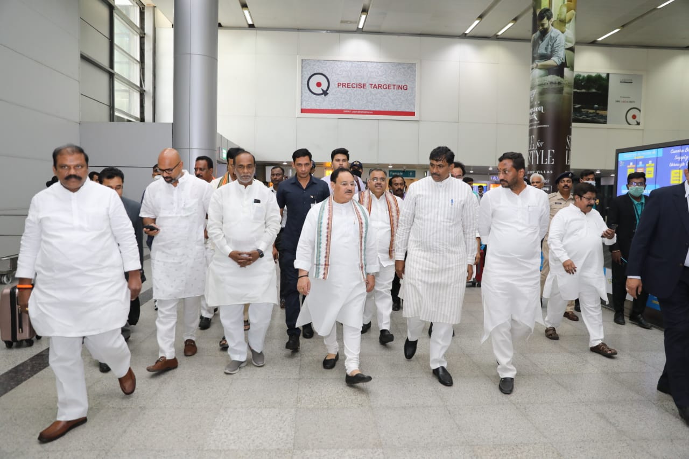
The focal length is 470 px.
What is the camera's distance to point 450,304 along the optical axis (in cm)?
376

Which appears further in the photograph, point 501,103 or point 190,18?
point 501,103

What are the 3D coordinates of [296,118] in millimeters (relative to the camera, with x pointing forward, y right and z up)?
(15195, -1562, 3613)

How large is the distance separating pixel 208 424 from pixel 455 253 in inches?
87.1

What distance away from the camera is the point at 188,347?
13.9ft

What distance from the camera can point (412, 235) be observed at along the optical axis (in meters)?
3.97

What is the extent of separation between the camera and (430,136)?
15.5 metres

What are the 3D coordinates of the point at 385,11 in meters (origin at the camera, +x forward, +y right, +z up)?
(13.44, 1.18, 6.27)

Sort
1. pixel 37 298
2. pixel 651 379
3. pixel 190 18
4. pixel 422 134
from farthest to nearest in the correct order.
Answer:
1. pixel 422 134
2. pixel 190 18
3. pixel 651 379
4. pixel 37 298

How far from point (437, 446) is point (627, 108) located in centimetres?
1713

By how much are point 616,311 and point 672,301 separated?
9.30ft

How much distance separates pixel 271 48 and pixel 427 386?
13.7m

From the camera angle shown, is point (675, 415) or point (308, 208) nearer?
point (675, 415)

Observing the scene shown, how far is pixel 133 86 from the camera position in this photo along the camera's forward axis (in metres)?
14.2

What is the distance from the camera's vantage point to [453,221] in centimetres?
379

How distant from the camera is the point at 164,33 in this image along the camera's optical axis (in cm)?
1505

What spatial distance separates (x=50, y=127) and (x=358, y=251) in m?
8.95

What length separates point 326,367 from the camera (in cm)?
395

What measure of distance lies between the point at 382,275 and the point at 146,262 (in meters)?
6.98

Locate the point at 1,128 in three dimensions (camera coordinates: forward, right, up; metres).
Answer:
(8.15, -5.96, 1.76)

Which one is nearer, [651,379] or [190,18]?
[651,379]

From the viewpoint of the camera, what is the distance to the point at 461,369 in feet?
13.2

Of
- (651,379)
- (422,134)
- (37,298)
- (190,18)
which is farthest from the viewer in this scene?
(422,134)
